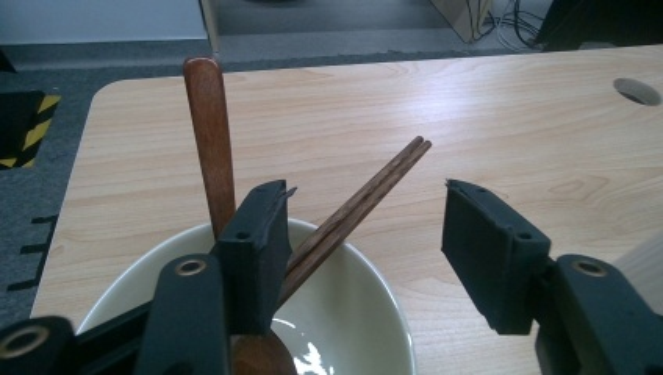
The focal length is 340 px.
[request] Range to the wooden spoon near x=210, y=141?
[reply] 14.7 centimetres
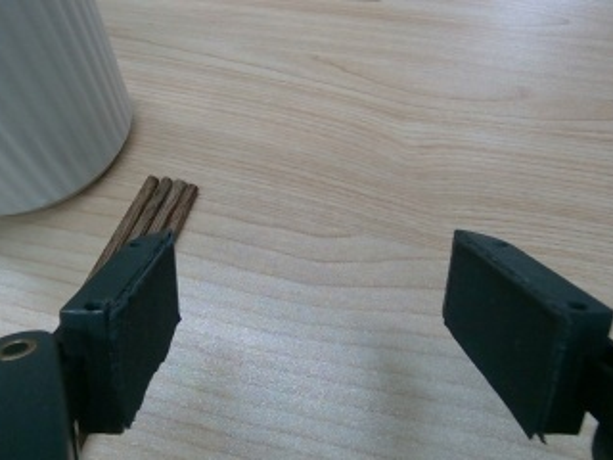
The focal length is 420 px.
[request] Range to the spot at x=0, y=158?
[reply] 12.0 centimetres
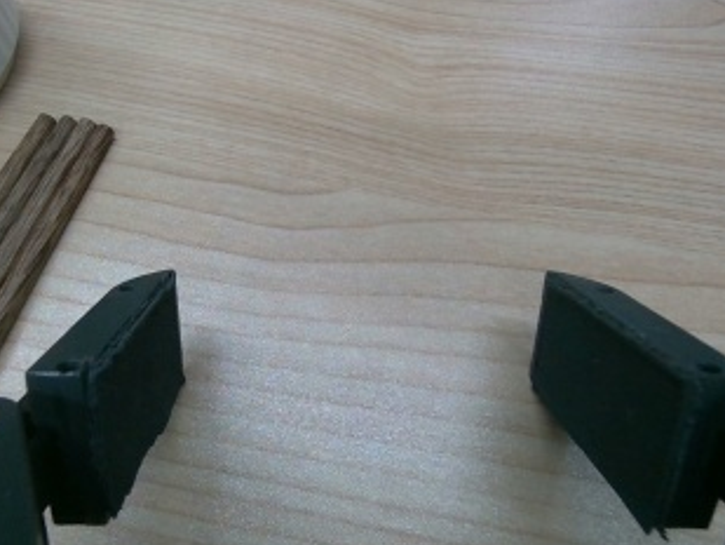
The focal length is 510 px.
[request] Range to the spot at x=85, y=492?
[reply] 6.1 centimetres
